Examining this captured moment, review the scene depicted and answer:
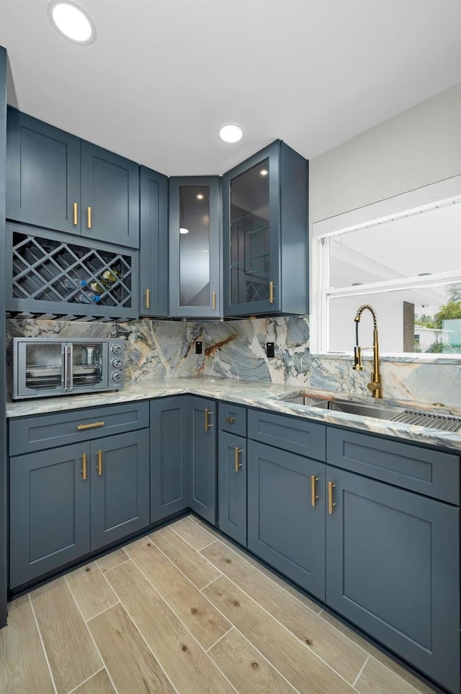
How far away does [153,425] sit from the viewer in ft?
6.64

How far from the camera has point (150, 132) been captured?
189 centimetres

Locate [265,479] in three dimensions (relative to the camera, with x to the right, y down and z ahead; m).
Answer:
(0.19, 0.71, 1.69)

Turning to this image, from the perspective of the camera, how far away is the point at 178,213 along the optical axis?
2393mm

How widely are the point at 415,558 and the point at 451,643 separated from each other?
251 millimetres

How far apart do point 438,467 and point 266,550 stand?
41.3 inches

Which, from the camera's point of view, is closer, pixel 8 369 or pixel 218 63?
pixel 218 63

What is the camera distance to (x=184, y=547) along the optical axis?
1.91 m

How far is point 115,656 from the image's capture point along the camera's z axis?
1.26 meters

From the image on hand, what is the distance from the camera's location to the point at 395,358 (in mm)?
1784

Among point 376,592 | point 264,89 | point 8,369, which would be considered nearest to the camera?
point 376,592

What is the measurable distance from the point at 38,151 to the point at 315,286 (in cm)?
185

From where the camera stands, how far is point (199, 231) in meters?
2.40

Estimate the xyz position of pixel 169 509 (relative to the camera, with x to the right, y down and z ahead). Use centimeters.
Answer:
(-41, 109, 212)

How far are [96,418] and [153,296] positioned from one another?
949mm

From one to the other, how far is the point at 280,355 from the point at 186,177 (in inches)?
60.4

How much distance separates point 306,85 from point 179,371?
2224mm

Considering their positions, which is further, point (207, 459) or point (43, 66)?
point (207, 459)

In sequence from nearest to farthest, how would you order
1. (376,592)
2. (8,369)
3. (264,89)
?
(376,592)
(264,89)
(8,369)

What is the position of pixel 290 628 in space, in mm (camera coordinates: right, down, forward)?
(263, 1230, 1379)

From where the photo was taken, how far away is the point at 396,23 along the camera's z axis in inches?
49.1

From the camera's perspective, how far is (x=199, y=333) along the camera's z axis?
121 inches

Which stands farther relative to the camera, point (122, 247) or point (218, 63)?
point (122, 247)
